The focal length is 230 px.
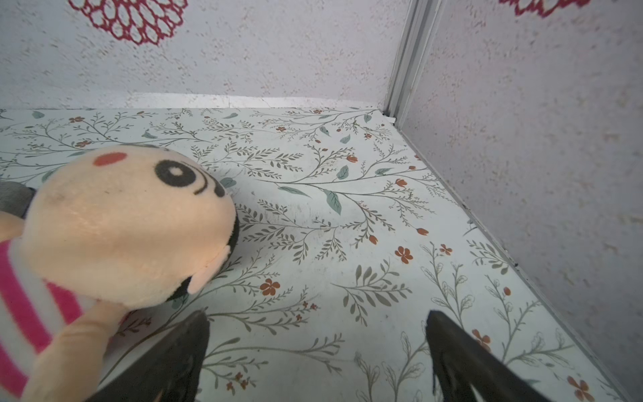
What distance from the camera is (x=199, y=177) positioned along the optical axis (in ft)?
0.489

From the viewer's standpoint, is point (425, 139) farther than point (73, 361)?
Yes

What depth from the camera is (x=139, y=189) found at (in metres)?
0.126

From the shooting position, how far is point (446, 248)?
0.232 m

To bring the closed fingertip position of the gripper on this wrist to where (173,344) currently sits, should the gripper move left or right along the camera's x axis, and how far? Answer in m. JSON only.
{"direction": "left", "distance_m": 0.049}

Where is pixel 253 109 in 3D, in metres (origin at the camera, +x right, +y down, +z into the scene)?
(-0.121, -0.150, 0.412)

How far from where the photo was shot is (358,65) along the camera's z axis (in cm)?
45.1

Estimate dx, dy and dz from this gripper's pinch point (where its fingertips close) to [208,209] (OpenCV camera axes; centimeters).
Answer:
(-7.0, -4.3, 4.6)

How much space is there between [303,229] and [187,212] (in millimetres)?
119

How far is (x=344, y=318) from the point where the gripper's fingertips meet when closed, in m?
0.091

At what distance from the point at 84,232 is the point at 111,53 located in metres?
0.405

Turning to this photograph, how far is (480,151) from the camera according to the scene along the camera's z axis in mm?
325

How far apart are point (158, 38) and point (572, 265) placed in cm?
62.0

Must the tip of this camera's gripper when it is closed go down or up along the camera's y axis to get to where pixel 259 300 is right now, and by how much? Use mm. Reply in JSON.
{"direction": "down", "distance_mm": 27}

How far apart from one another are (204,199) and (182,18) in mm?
369

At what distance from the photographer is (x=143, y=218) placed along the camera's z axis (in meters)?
0.123

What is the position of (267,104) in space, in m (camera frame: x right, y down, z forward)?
(-0.103, -0.173, 0.448)

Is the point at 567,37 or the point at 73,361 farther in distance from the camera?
the point at 567,37

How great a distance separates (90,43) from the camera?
1.147 feet

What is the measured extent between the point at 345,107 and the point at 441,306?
0.370 meters

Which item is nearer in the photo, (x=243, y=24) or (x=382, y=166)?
(x=382, y=166)

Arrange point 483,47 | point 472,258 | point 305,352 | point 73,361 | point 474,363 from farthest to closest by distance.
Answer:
point 483,47, point 472,258, point 305,352, point 73,361, point 474,363

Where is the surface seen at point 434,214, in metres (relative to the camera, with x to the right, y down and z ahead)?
(0.136, 0.019, 0.263)

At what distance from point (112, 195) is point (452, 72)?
0.450 m

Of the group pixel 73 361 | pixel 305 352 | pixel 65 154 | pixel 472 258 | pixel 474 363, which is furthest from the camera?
pixel 65 154

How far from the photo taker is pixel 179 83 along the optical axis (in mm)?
408

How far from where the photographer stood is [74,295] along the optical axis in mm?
114
